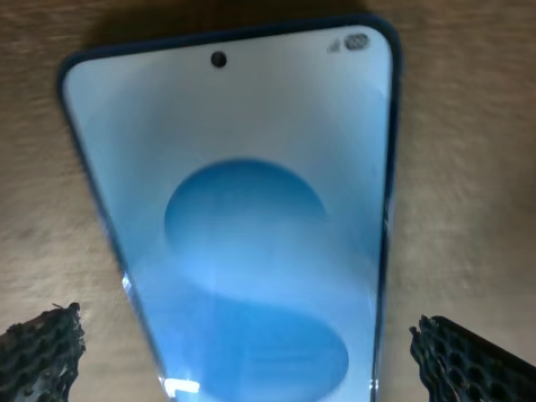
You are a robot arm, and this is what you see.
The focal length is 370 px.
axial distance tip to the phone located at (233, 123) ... 1.3 centimetres
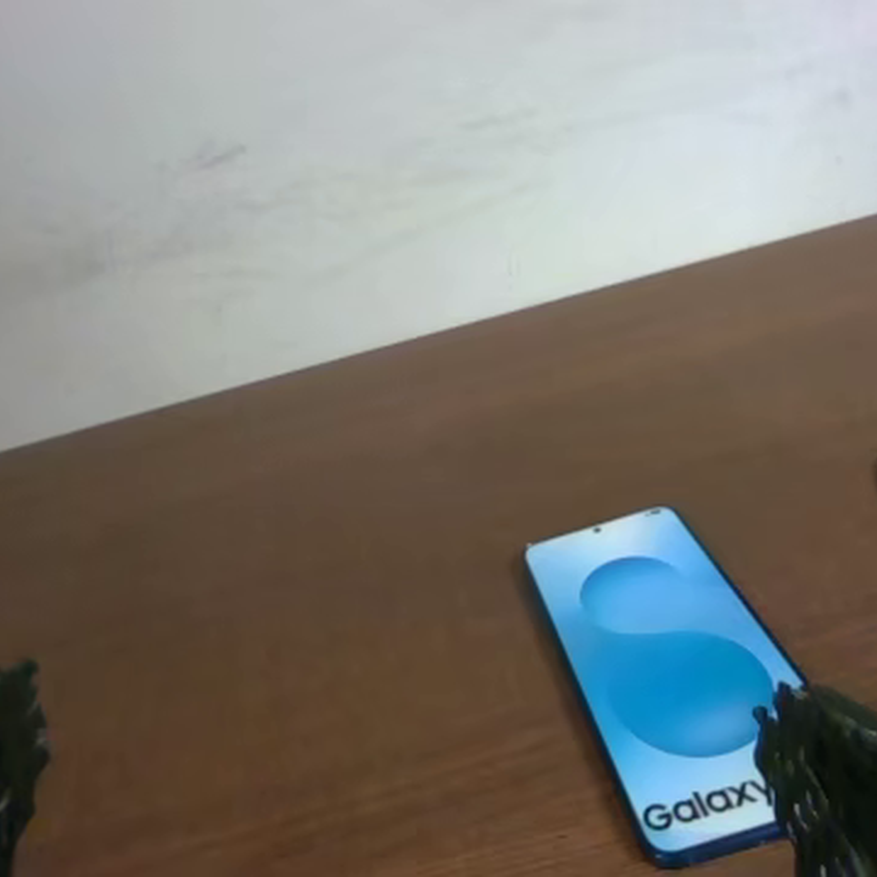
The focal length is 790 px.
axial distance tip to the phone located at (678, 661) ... 16.1 centimetres
